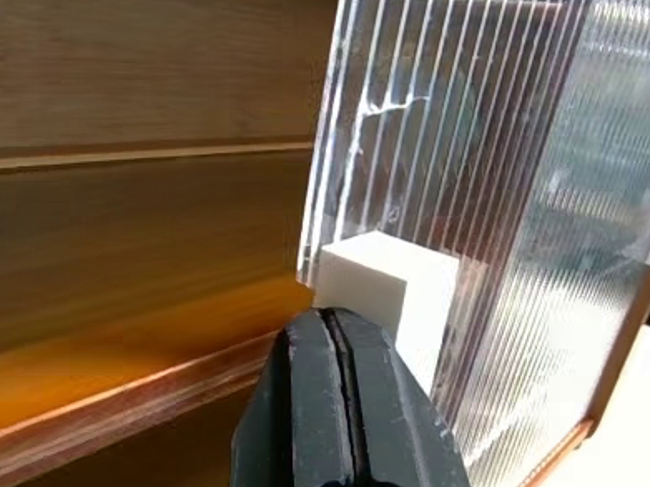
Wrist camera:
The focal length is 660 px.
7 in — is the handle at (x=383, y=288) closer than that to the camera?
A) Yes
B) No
A
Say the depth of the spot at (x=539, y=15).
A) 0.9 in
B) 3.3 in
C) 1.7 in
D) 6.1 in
D
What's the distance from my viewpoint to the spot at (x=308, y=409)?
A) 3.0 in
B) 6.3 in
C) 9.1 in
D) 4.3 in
A
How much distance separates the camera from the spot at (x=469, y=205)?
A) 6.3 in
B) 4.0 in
A
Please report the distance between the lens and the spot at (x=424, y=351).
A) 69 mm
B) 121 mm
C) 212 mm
B
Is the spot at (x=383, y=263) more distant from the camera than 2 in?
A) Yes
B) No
A
